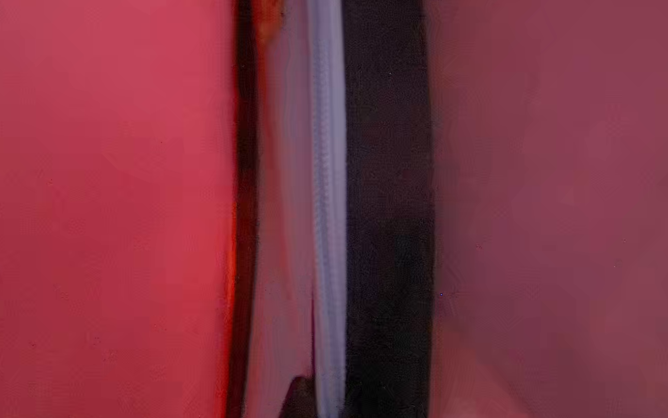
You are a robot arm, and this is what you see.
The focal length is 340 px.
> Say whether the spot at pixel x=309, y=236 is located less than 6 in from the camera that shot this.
yes
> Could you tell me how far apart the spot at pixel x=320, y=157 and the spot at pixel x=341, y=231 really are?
~0.7 in
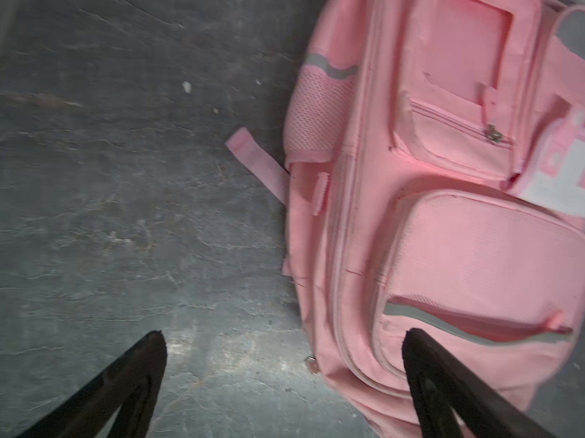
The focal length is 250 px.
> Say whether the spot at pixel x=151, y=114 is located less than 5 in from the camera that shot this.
no
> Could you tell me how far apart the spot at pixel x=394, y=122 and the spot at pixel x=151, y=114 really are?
~8.5 in
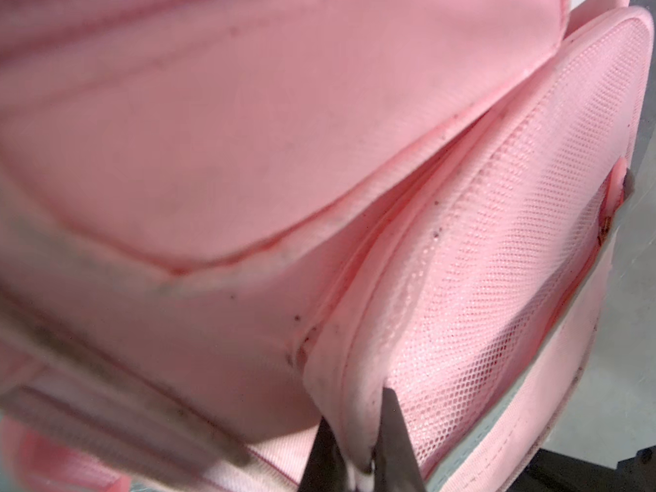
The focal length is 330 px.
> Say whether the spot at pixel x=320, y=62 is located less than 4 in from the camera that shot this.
yes
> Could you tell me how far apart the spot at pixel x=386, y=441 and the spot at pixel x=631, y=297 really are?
~29.4 in
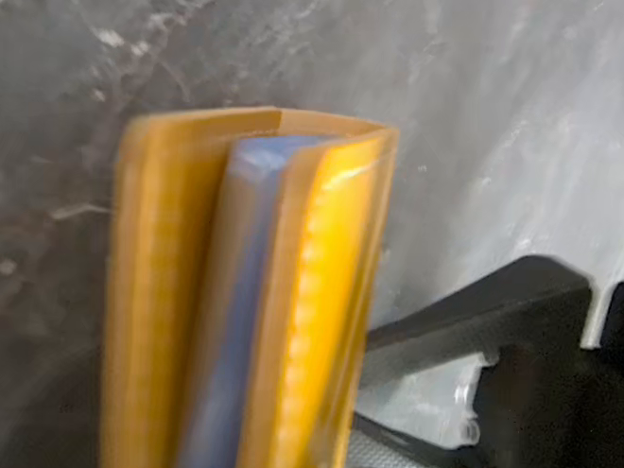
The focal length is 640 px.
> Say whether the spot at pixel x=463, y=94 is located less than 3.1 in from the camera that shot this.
no
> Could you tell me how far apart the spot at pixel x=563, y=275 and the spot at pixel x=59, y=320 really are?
~4.9 in
